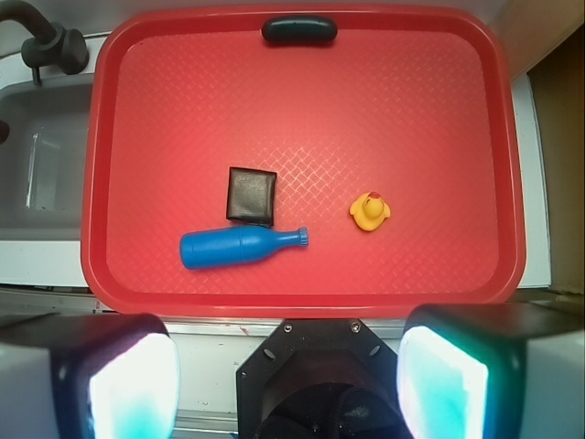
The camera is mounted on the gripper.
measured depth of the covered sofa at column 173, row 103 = Covered sofa not visible
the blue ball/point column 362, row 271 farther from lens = Not in view
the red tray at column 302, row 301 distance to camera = 10.7 in
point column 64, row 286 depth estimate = 12.1 in
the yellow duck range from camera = 10.5 in
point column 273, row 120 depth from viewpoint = 11.8 in
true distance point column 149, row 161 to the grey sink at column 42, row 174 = 5.6 in
